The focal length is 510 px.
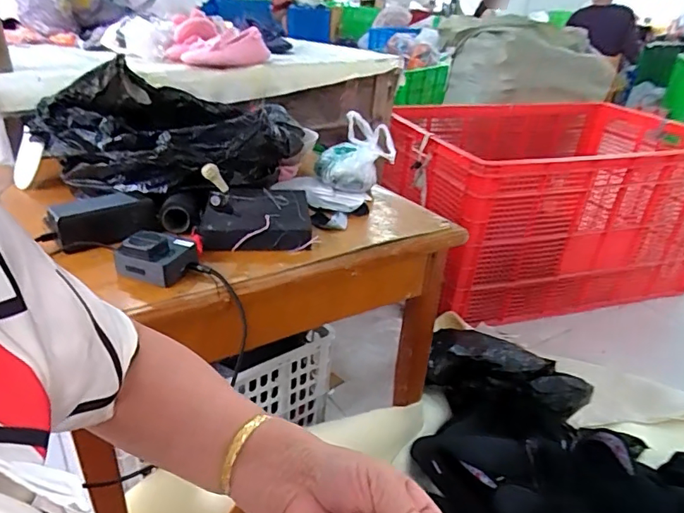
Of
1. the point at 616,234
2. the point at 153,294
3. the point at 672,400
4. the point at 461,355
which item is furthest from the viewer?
the point at 616,234

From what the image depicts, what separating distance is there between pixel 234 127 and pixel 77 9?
1096 mm

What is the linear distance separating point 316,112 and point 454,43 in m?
1.046

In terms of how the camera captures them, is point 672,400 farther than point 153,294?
Yes

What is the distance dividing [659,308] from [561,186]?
74.1cm

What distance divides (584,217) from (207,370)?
53.40 inches

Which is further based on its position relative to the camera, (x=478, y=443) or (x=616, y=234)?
(x=616, y=234)

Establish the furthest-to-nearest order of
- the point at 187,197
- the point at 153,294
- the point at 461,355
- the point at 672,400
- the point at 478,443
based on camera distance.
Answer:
the point at 672,400, the point at 461,355, the point at 478,443, the point at 187,197, the point at 153,294

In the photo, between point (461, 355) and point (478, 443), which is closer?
point (478, 443)

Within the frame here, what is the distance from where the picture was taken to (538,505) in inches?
30.44

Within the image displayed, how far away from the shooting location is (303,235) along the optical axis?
0.693 meters

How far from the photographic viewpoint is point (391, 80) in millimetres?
1478

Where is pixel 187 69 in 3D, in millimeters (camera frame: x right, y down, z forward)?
(-346, -413, 1143)

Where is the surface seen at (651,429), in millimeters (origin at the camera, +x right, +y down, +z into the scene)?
(740, 419, 1230)

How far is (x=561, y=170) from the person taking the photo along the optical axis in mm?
1374

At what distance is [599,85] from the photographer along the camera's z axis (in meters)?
2.191

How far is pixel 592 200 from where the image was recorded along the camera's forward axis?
1.454 m

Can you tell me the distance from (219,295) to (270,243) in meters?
0.126

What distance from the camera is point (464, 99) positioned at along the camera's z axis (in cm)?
223.3

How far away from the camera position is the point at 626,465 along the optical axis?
0.873m

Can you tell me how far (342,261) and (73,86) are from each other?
688 millimetres

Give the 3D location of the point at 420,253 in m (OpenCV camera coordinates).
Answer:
(0.114, -0.003, 0.760)

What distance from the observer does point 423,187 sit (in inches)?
63.02
